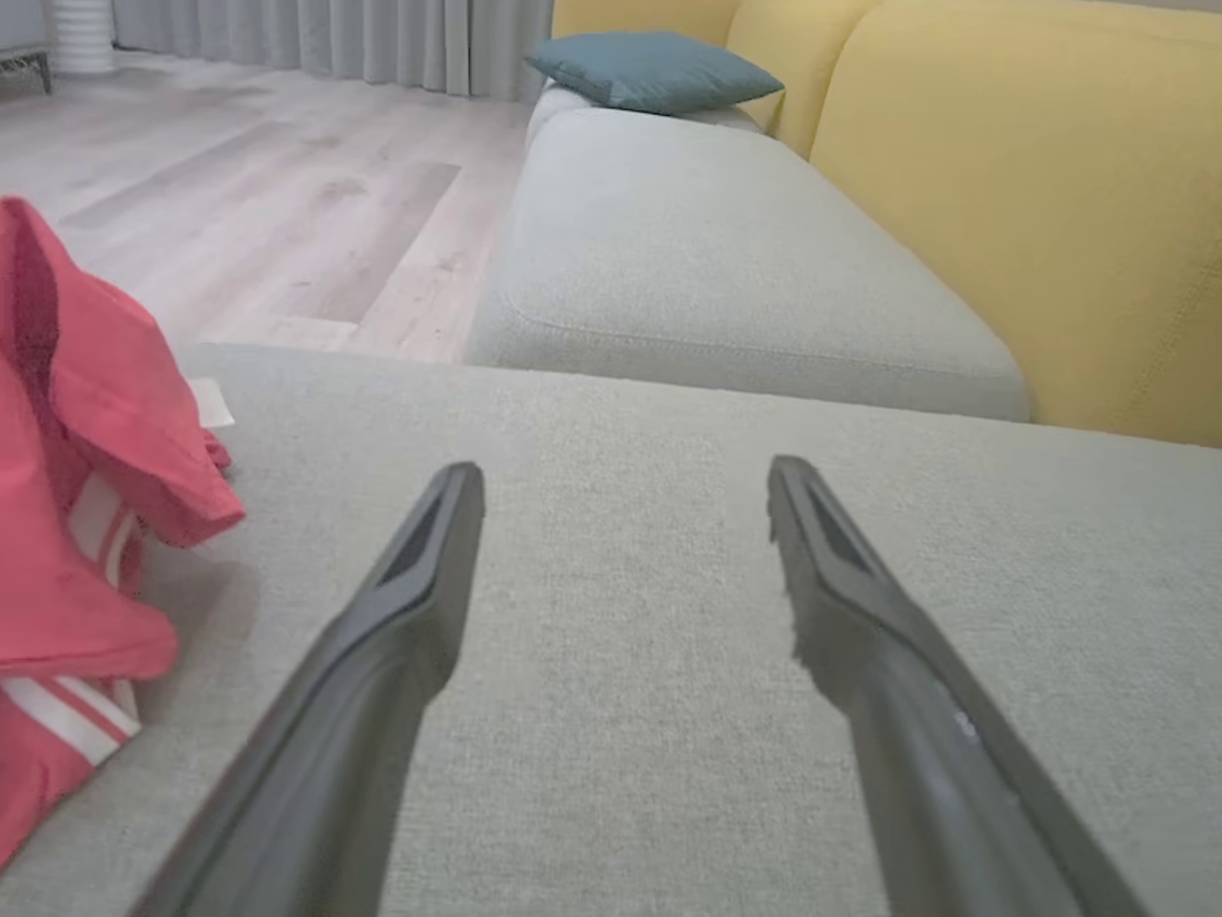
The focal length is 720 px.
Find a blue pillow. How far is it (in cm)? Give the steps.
Position in the image: (658, 74)
Edges: (542, 72), (767, 72)
Span in the image = 767 - 542 = 225 px
Real span ~ 54.2 cm
Depth = focal length * real span / span in the image = 720 * 54.2 / 225 = 173.4 cm
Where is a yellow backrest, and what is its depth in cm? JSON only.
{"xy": [1206, 194], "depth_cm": 58.7}
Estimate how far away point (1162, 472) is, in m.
0.480
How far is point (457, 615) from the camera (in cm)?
8.7
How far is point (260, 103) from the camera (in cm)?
270.1
